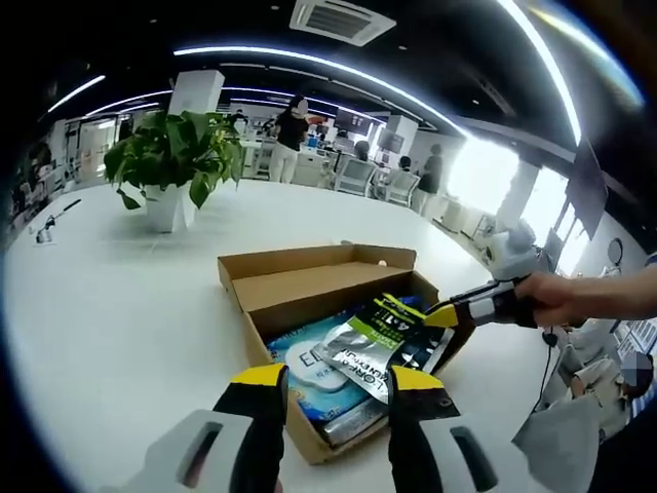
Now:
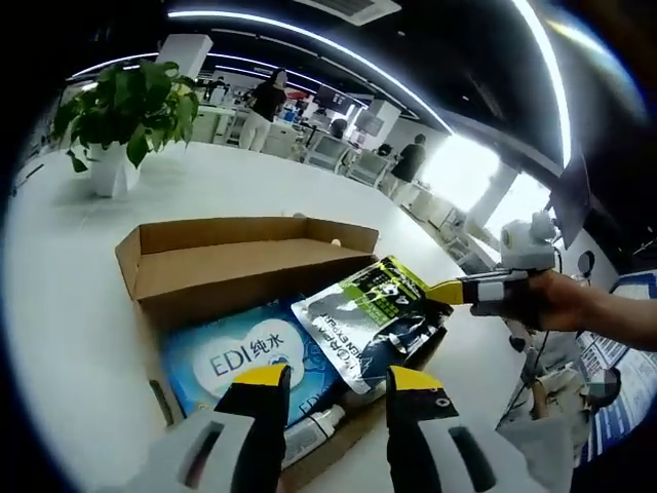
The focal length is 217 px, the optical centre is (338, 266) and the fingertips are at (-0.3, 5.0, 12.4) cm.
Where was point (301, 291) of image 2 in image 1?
[362, 303]
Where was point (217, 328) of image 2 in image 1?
[303, 333]
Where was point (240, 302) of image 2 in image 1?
[319, 313]
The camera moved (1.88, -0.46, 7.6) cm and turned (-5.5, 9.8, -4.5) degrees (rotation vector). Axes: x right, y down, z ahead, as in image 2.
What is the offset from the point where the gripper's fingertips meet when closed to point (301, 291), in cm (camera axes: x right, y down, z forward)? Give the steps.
Match in image 1: (362, 303)
Lens distortion: small
Corrected for the turn = (362, 303) rotated by (5.5, -9.8, 4.5) degrees = (323, 282)
Disparity in x = 323 - 301 = 22 px
Pixels from centre = 323 - 338 = -15 px
Depth = (focal length × move right - pixels from centre × move ahead) / disparity = (217 × 1.88 - (-15) × 7.6) / 22 = (407.96 - (-114)) / 22 = 521.96 / 22 = 23.7 cm
Right of the camera = (x - centre x) × depth / focal length = (301 - 338) × 23.7 / 217 = -4.0 cm
Down from the camera = (y - centre y) × depth / focal length = (291 - 266) × 23.7 / 217 = 2.7 cm
From the fingertips = (right, down, depth) - fingertips = (-4.0, 2.7, 23.7) - (-0.3, 5.0, 12.4) = (-3.7, -2.3, 11.3) cm
Between the fingers? no
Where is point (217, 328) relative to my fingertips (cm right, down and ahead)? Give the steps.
Match in image 1: (303, 333)
Lens distortion: too large to triangulate
Depth by eye ≈ 17.2 cm
Right of the camera ≈ -11.2 cm
Down from the camera ≈ 5.7 cm
From the fingertips = (right, down, depth) - fingertips = (-11.2, 5.7, 17.2) - (-0.3, 5.0, 12.4) = (-10.9, 0.7, 4.8) cm
Between the fingers? no
